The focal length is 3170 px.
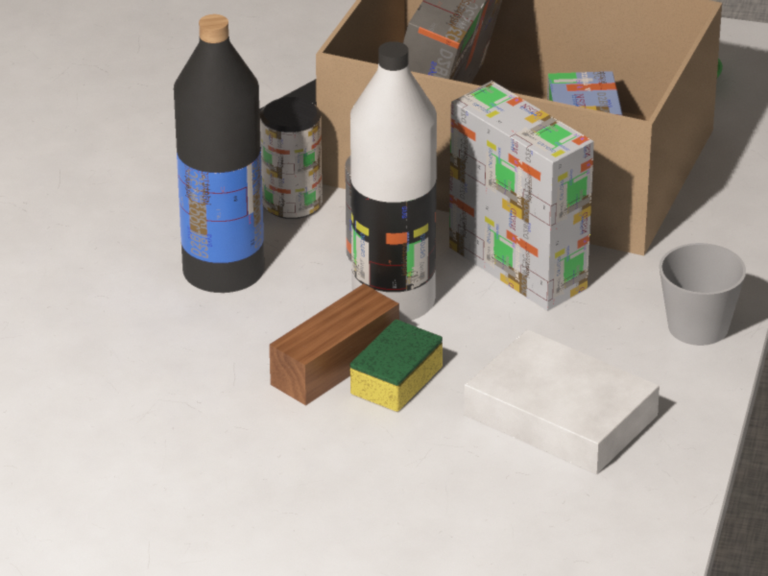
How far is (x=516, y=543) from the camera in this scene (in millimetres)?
3042

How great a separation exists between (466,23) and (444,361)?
38.9 cm

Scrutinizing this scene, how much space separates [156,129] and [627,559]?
0.886 metres

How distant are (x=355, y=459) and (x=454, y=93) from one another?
1.512 ft

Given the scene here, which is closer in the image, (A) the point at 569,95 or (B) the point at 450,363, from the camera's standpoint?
(B) the point at 450,363

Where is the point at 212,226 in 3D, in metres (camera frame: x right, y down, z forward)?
(-0.179, -0.065, 3.312)

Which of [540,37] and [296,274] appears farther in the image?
[540,37]

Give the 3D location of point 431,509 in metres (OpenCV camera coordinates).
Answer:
(0.046, 0.215, 3.083)

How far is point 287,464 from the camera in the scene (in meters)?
3.138

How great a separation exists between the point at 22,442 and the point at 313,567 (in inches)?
13.75

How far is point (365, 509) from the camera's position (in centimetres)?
308.3

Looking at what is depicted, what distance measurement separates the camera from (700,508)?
308.3 centimetres

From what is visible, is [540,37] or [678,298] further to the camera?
[540,37]

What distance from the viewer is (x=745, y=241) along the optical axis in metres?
3.437

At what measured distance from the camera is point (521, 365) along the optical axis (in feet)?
10.498

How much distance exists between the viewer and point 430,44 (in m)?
3.399

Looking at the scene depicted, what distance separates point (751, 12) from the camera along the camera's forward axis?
16.311ft
